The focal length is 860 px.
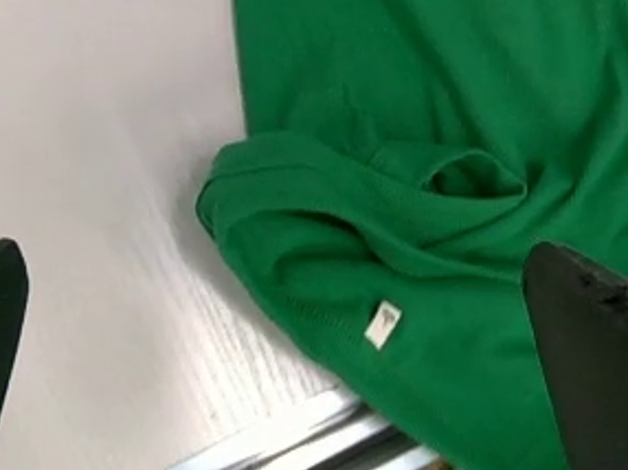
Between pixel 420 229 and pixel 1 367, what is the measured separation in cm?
25.6

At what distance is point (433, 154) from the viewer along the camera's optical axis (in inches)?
14.99

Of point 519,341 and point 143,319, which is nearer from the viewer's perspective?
point 143,319

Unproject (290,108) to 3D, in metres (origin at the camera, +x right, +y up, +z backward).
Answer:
(-0.011, 0.058, -0.388)

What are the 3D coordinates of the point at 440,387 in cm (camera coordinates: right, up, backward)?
(5.6, -6.7, -38.6)

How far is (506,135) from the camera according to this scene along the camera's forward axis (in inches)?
15.91

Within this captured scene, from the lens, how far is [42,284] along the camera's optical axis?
36.1 cm

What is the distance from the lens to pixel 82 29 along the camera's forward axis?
1.227 ft

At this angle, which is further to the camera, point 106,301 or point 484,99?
point 484,99

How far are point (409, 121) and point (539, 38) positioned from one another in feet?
0.25

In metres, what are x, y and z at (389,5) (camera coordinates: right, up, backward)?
(0.036, 0.109, -0.400)

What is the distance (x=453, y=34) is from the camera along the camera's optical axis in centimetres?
39.7

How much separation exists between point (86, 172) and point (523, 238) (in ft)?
0.65

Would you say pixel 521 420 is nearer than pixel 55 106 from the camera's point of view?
No

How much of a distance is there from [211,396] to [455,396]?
4.23 inches

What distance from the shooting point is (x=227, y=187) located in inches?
13.00

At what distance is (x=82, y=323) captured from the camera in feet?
1.20

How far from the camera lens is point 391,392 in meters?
0.37

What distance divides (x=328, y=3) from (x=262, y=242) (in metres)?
0.12

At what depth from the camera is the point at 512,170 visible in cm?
39.9

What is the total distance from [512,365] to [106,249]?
189 mm
